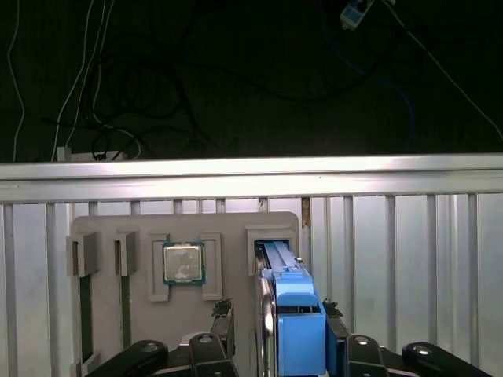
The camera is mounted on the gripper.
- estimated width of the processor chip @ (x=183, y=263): 0.04m.
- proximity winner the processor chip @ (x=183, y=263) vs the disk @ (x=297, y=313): The disk.
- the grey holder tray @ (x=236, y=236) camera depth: 0.28m.
